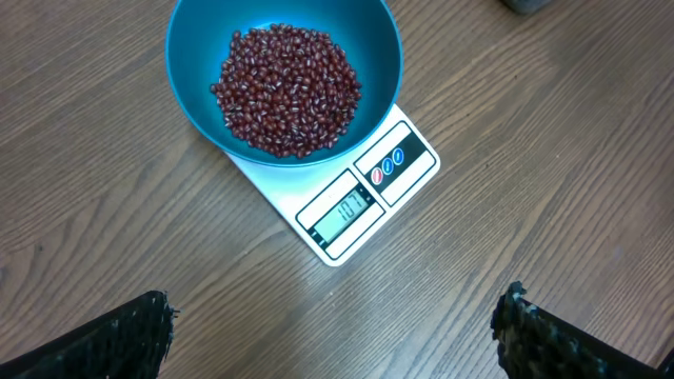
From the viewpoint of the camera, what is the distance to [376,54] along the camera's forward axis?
28.5 cm

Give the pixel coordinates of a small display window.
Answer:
(339, 212)

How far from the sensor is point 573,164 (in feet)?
1.228

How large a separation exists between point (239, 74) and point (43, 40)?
20.2 cm

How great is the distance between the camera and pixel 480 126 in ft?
1.201

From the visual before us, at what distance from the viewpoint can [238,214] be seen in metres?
0.319

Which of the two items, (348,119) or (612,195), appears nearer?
(348,119)

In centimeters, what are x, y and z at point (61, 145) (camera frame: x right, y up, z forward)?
(-25.2, 4.1, 30.7)

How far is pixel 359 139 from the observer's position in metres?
0.252

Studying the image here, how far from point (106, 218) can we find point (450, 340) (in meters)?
0.338

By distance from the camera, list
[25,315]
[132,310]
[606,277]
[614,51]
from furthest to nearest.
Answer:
[614,51]
[606,277]
[25,315]
[132,310]

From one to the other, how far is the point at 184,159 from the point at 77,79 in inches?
4.97

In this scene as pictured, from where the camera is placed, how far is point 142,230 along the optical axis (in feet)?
1.003

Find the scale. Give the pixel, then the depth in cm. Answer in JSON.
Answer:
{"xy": [363, 198], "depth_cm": 31.9}

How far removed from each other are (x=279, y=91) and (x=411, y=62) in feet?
0.526

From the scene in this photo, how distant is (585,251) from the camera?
361 millimetres

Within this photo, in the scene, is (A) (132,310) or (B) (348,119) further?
(B) (348,119)

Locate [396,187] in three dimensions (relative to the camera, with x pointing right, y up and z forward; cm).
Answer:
(5.5, 0.2, 32.6)

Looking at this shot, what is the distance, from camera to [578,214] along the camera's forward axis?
0.366 metres
